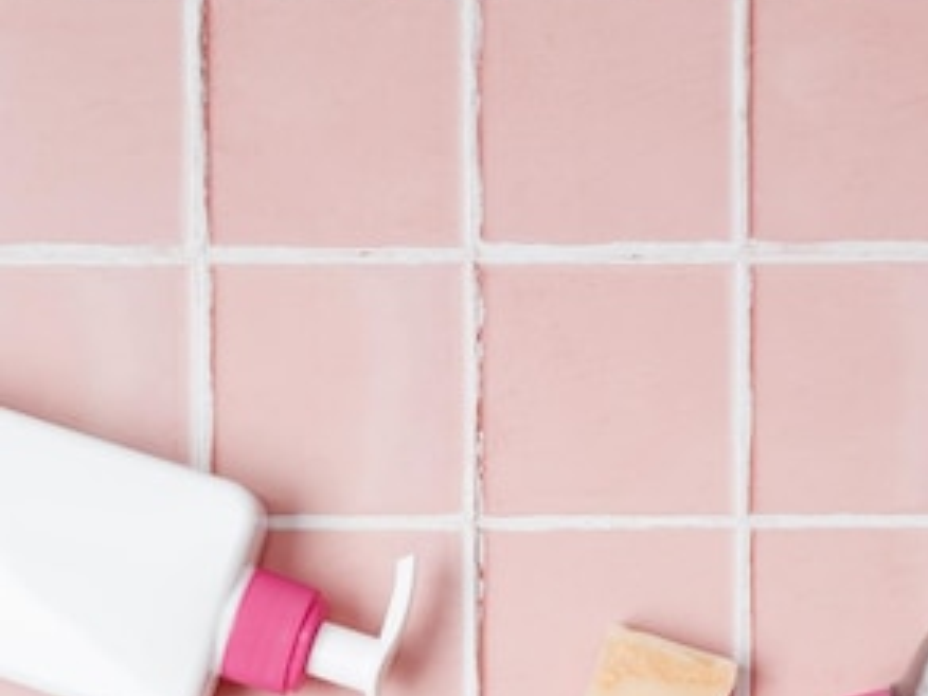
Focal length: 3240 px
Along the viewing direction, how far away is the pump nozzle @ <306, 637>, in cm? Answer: 80.0
